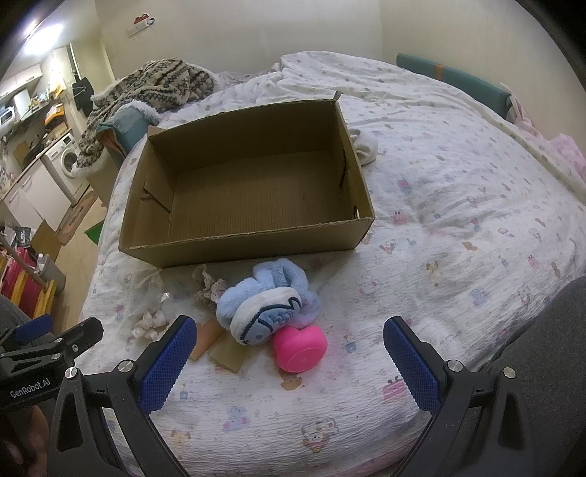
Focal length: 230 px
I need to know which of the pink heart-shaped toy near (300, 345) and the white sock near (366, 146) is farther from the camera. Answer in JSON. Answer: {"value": "white sock"}
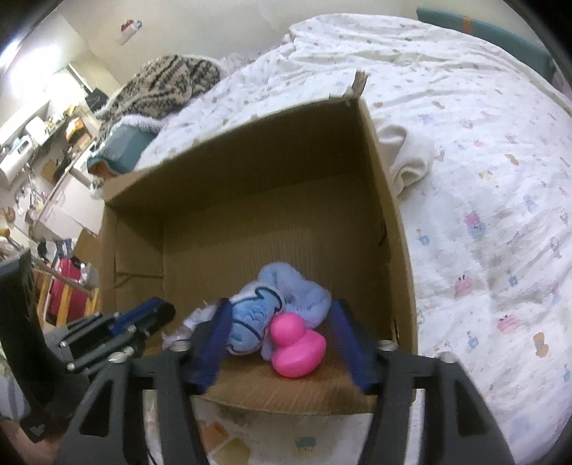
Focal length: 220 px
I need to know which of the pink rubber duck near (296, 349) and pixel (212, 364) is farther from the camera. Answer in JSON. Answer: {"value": "pink rubber duck near (296, 349)"}
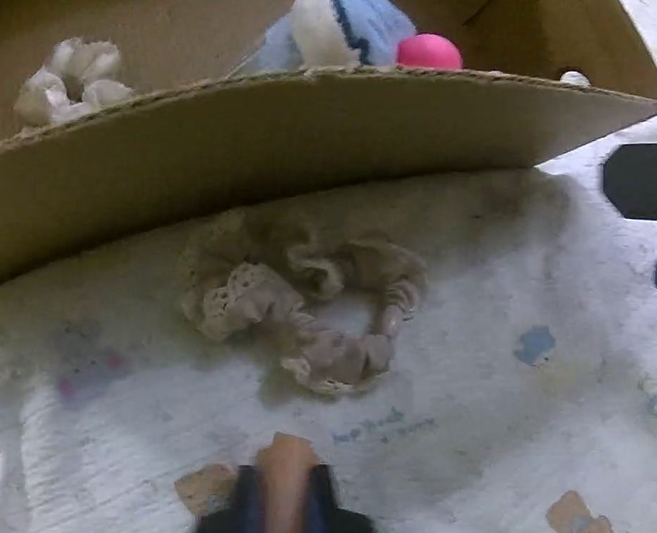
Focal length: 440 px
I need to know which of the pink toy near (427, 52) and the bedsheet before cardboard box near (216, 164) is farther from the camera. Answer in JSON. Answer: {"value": "pink toy"}
